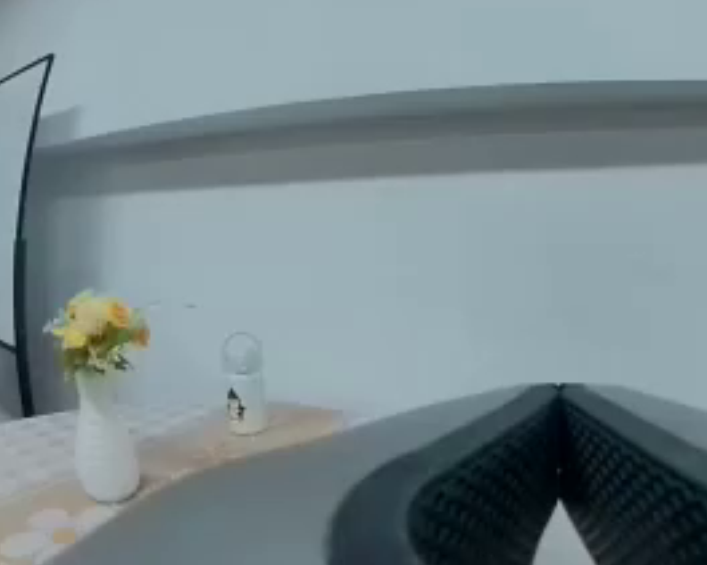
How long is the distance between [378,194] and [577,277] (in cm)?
53.1

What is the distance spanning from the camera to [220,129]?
3.922 feet

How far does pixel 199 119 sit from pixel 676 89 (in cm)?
120.8

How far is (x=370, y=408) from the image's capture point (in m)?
1.088

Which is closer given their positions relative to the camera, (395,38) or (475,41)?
(475,41)

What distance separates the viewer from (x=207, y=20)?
1.093 metres

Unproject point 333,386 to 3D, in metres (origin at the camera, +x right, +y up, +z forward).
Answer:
(-0.058, -0.268, 1.128)

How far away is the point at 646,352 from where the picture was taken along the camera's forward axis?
776 mm

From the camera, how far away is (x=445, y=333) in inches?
38.67

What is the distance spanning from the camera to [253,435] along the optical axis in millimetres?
981

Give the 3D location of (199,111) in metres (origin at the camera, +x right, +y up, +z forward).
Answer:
(-0.432, 0.422, 1.083)

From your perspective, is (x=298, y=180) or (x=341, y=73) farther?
(x=298, y=180)

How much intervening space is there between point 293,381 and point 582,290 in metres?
0.790

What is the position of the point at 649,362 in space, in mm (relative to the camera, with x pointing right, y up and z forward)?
(647, -226, 775)

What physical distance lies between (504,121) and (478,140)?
0.269 ft

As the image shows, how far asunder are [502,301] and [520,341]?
105 millimetres

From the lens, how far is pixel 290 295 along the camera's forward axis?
45.82 inches

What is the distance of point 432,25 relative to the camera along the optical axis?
0.792 metres

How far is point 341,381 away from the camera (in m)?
1.116

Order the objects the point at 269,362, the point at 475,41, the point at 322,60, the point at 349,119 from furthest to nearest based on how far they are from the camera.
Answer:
the point at 269,362 > the point at 349,119 > the point at 322,60 > the point at 475,41

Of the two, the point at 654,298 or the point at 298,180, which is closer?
the point at 654,298

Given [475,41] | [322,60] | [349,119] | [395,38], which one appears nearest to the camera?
[475,41]

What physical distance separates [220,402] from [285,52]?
3.205ft
